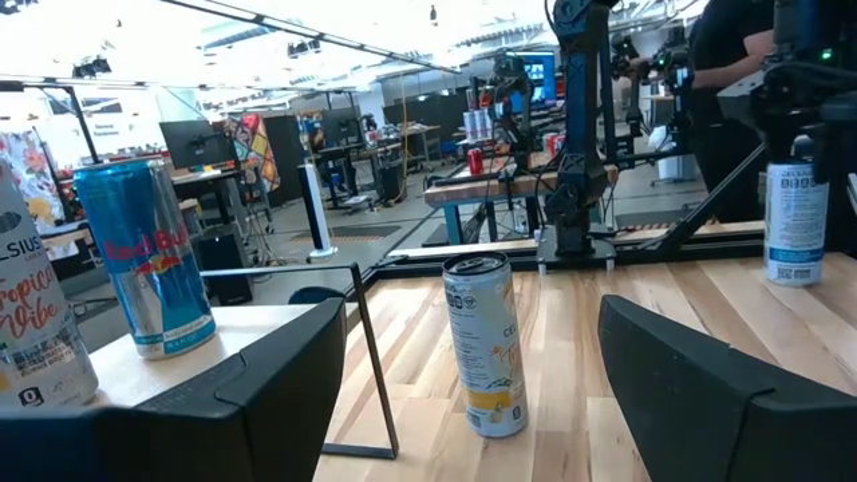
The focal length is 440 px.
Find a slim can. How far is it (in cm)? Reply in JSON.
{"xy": [796, 206], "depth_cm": 52.8}
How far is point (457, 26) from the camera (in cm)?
493.0
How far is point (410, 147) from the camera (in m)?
5.28
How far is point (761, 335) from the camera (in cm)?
45.6
